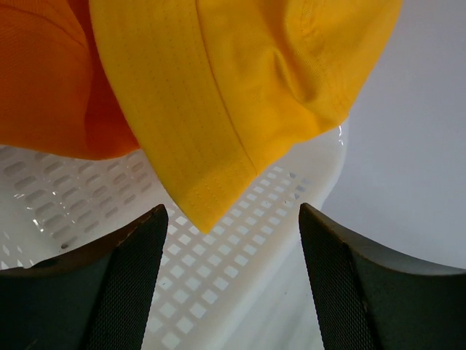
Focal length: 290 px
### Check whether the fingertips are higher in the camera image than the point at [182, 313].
Yes.

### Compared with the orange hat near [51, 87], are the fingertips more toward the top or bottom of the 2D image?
Bottom.

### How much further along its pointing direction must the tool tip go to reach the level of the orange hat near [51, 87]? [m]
Roughly 0.011 metres.

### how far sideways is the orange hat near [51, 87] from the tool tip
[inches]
2.6 inches left.

